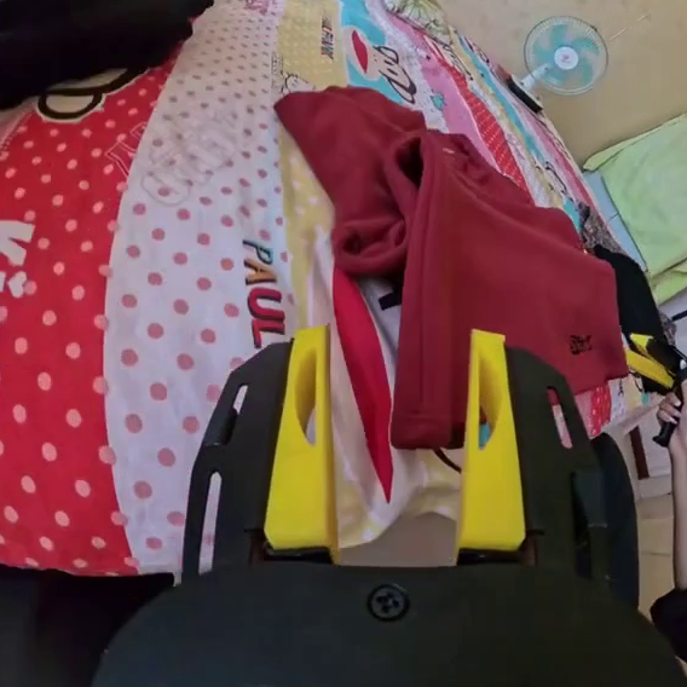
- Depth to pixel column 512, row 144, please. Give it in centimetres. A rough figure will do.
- Roughly 68 centimetres from the viewpoint.
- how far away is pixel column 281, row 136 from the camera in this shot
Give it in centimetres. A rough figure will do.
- The camera is 27 centimetres from pixel column 281, row 136.
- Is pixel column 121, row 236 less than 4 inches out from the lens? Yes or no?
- No
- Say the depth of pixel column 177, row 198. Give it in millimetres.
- The camera is 192 millimetres from pixel column 177, row 198.
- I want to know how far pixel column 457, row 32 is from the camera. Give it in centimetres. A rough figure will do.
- The camera is 106 centimetres from pixel column 457, row 32.
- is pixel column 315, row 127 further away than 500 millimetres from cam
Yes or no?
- No
